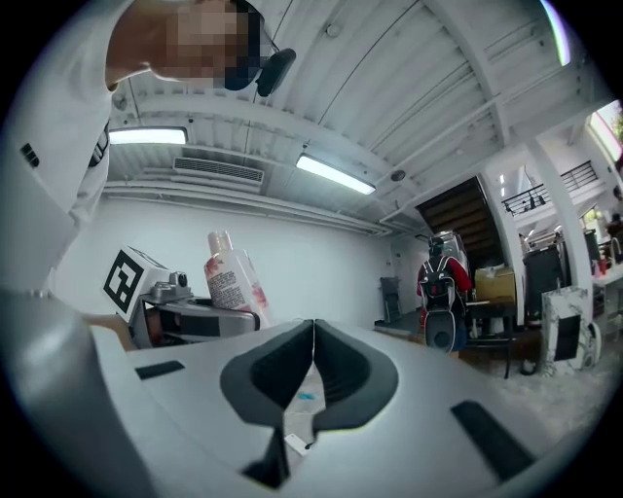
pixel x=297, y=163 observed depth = 1.53 m
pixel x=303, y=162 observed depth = 1.52 m
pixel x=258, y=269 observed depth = 2.37 m
